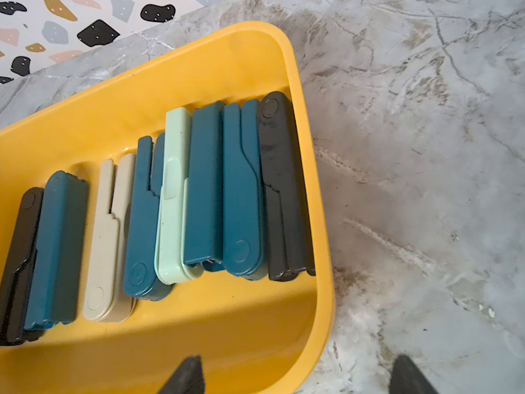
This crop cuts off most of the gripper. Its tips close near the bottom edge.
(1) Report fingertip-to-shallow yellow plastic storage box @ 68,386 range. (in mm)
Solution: 289mm
